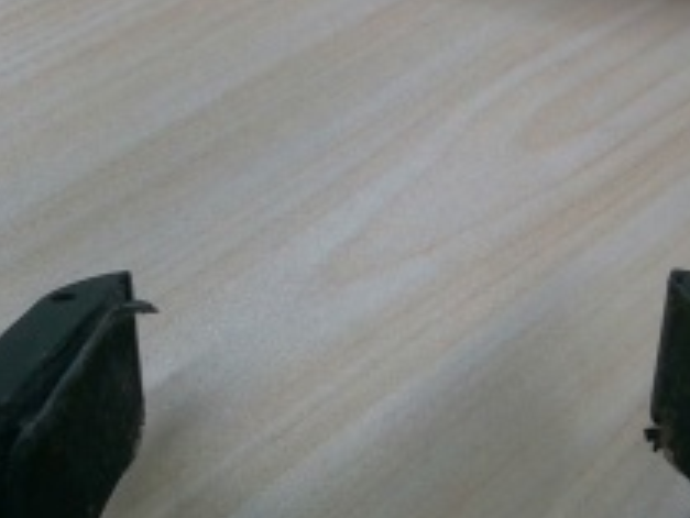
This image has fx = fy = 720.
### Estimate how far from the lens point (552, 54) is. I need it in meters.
It's about 0.154 meters away.

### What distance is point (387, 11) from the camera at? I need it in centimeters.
It's 15.5 centimeters away.

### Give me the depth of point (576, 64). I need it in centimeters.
Looks like 15.3 centimeters.

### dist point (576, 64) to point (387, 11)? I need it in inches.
Approximately 1.7 inches.

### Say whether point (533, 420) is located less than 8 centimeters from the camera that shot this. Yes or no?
no

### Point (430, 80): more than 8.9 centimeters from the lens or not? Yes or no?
yes

